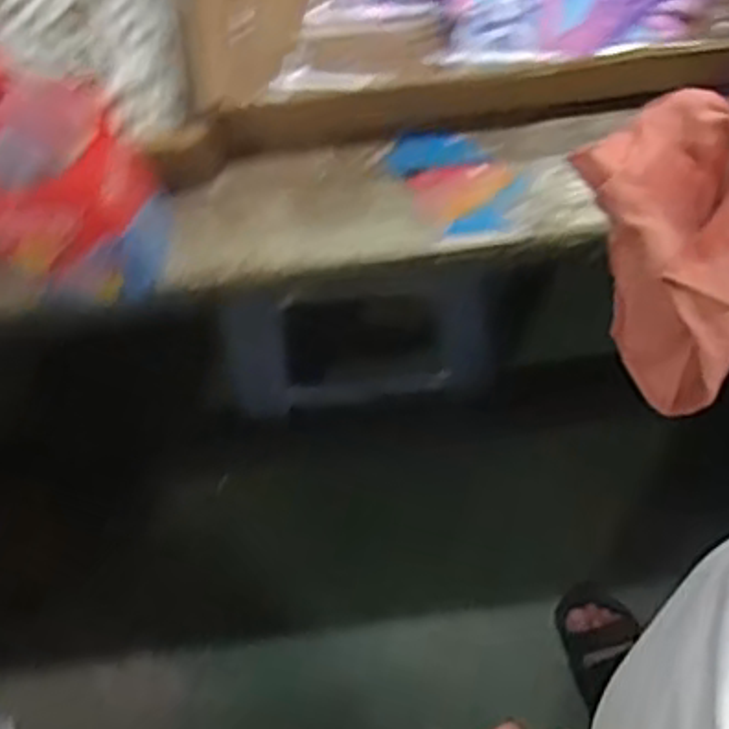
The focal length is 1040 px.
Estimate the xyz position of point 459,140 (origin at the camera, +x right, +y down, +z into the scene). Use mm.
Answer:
(67, -157, 717)

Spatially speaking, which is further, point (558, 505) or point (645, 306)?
point (558, 505)

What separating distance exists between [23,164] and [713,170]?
382mm

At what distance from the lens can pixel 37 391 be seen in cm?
125.1

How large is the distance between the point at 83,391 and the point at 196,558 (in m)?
0.261

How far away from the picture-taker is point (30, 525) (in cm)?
128.6

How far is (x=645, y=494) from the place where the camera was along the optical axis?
1.328 meters

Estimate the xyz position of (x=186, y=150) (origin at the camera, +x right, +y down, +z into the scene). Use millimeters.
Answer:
(-115, -140, 680)

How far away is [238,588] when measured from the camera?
4.486ft

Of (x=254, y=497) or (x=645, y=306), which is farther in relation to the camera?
(x=254, y=497)

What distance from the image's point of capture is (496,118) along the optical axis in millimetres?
712

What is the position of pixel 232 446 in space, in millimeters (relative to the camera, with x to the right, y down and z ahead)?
(-164, 102, 1333)

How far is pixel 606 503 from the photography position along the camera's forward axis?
4.387 feet

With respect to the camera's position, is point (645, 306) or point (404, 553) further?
point (404, 553)

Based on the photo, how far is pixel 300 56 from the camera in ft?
2.322

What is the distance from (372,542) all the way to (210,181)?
0.771m

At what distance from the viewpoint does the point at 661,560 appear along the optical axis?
1332 mm

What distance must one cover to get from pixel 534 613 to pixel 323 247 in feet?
2.767

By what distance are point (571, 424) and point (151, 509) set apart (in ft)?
1.768

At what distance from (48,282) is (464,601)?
895mm

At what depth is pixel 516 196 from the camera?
27.31 inches
